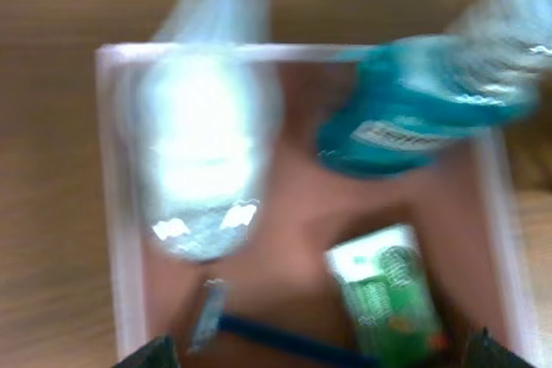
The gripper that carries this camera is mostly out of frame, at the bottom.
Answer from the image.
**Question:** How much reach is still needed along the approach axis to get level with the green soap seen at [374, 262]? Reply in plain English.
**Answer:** Roughly 6.1 inches ahead of the tips.

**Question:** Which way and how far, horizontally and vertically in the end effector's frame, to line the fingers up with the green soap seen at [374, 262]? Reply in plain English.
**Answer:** You'd move 1.3 inches to the right and 3.0 inches down.

